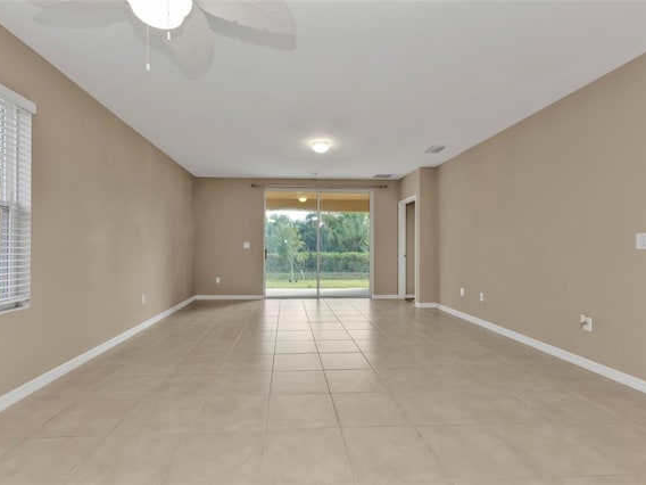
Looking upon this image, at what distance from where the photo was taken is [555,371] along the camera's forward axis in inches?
121

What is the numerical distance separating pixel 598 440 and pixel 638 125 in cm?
233

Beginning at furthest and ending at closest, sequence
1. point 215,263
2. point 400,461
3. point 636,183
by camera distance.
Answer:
1. point 215,263
2. point 636,183
3. point 400,461

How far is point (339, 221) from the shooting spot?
7.40m

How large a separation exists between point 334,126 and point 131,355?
3.33 m

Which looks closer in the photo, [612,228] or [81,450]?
[81,450]

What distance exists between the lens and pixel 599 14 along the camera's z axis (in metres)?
2.21

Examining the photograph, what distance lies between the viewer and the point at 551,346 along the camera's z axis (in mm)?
3557

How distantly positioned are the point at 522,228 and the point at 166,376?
4.02 meters

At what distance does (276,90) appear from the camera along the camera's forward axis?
10.4 feet

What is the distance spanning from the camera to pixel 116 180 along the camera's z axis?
3.78 metres

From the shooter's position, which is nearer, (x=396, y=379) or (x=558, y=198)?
(x=396, y=379)

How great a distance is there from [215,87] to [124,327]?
9.53 feet

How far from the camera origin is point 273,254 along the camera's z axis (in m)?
7.32

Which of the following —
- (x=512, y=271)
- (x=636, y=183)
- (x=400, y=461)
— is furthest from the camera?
(x=512, y=271)

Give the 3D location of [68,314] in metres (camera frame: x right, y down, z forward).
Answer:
(-2.22, 0.63, 2.96)

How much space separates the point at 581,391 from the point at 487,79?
2.62 metres

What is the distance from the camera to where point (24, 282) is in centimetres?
247

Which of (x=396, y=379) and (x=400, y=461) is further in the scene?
(x=396, y=379)

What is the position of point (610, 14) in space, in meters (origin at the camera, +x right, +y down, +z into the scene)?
(1.81, -1.44, 2.21)

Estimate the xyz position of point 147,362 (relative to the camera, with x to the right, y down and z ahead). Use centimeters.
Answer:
(-166, 113, 320)

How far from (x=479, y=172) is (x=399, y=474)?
14.1ft

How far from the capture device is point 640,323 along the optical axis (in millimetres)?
2710
